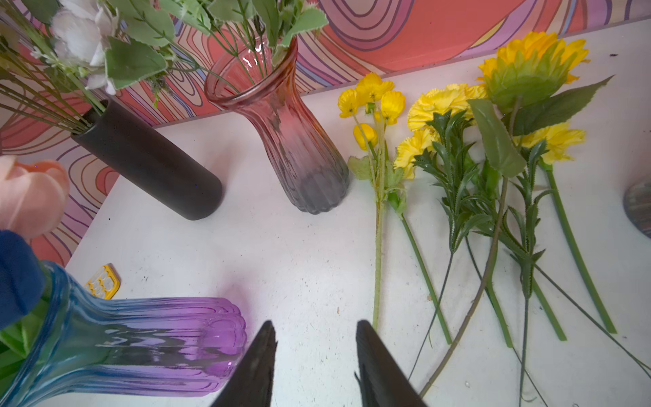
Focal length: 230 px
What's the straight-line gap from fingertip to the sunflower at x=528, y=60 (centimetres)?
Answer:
About 32.0 cm.
